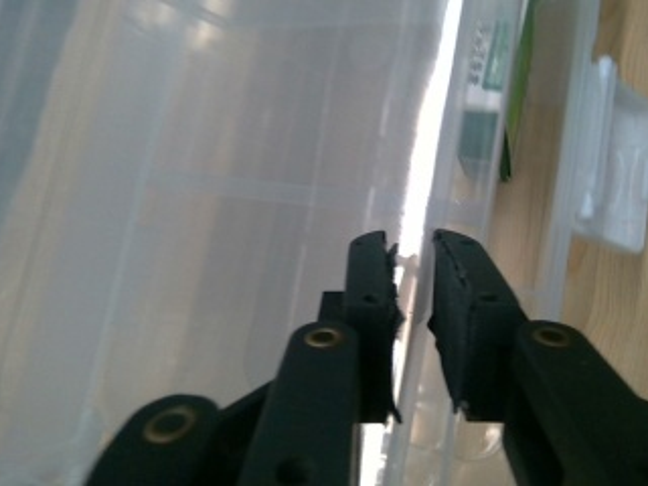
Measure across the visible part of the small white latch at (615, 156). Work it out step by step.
Physical size ≈ 6.8 cm
Edges: (607, 243), (623, 84)
Size in pixels = √((623 - 607)² + (243 - 84)²) = 160 px
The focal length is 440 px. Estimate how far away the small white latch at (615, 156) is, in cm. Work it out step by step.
Distance from the camera = focal length × physical size / size in pixels = 440 × 6.8 / 160 = 18.7 cm
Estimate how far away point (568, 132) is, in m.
0.164
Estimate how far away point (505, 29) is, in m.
0.182
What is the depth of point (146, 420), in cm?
5.9
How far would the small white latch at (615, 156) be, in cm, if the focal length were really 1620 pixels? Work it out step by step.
Distance from the camera = focal length × physical size / size in pixels = 1620 × 6.8 / 160 = 68.8 cm
